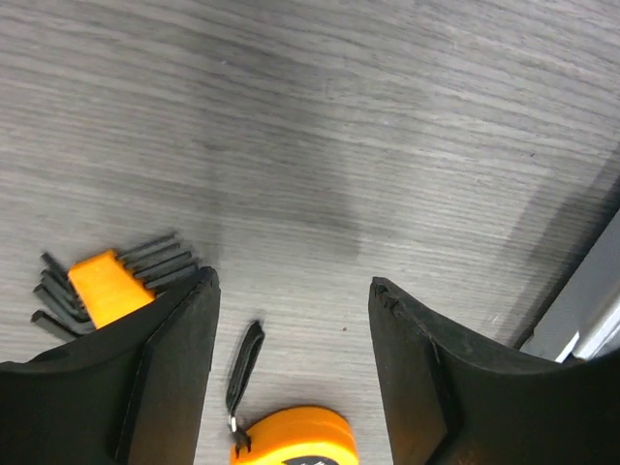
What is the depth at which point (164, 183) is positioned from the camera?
0.436ft

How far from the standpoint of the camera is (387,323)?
11.7 centimetres

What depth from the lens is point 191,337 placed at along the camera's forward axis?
113mm

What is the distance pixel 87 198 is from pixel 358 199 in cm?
8.9

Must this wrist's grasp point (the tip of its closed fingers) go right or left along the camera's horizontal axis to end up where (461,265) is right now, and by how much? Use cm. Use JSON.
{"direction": "right", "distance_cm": 6.9}

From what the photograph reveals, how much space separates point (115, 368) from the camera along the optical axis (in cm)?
6.7

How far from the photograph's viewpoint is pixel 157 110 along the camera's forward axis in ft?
0.393

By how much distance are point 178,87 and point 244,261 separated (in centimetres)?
6.5

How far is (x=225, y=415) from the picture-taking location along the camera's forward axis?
20.5cm

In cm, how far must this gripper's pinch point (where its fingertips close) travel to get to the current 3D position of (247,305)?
2.8

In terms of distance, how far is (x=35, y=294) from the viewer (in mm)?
148

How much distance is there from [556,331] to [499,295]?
27 millimetres

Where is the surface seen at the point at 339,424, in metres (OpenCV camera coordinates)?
(0.015, 0.097, 0.211)

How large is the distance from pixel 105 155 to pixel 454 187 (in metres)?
0.117

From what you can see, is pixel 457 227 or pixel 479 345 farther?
pixel 457 227

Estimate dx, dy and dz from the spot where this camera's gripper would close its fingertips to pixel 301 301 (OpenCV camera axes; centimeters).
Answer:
(0.3, 0.9, 2.1)

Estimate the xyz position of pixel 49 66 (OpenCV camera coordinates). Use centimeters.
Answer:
(-6.9, -4.4, 10.9)

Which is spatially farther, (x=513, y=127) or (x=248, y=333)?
(x=248, y=333)

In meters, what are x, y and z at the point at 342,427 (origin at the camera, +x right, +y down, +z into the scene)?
(0.016, 0.099, 0.211)

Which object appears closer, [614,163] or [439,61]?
[439,61]

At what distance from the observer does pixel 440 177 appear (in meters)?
0.148

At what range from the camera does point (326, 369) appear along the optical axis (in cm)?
19.7

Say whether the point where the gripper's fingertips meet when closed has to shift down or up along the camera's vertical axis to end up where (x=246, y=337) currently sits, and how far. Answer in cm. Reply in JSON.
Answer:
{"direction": "down", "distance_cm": 2.5}

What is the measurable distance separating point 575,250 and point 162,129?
0.170m

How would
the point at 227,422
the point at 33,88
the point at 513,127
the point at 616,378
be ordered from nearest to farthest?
the point at 616,378 → the point at 33,88 → the point at 513,127 → the point at 227,422

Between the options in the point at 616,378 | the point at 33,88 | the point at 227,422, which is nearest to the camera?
the point at 616,378
